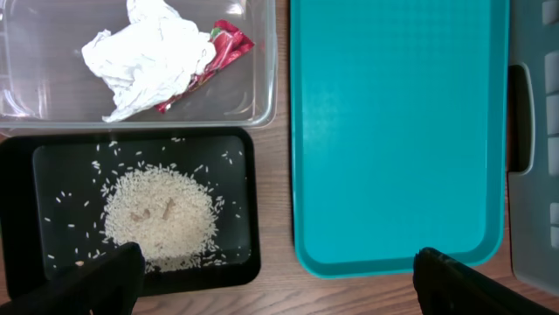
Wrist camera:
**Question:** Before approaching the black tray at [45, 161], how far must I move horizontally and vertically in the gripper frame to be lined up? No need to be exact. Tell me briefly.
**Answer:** Shift 28 cm left and 8 cm down.

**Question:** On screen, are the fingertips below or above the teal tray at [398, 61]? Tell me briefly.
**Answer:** In the frame, the fingertips are below the teal tray at [398, 61].

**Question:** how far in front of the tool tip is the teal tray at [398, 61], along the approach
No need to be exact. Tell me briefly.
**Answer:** Approximately 33 cm.

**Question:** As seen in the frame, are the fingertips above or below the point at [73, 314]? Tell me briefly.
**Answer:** In the frame, the fingertips are above the point at [73, 314].

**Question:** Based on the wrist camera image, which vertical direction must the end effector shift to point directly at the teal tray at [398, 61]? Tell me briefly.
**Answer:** Head up to aim at the teal tray at [398, 61].

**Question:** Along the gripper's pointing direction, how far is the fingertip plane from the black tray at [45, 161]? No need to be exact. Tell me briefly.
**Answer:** 22 cm ahead.

